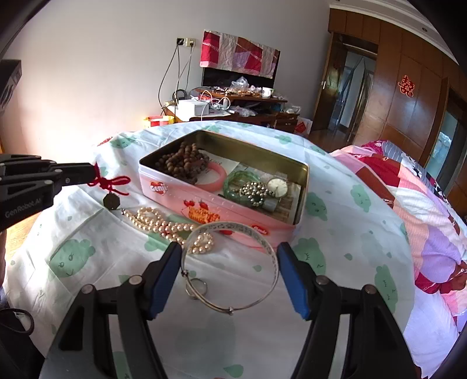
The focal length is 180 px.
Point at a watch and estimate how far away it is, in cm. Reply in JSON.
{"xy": [278, 186], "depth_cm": 23.4}
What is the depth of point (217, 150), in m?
0.310
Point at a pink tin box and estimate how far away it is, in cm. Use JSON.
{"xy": [200, 205], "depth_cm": 17.8}
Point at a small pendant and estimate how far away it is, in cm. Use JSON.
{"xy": [111, 200], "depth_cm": 18.1}
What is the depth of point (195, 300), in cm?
12.9
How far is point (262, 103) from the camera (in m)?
1.631
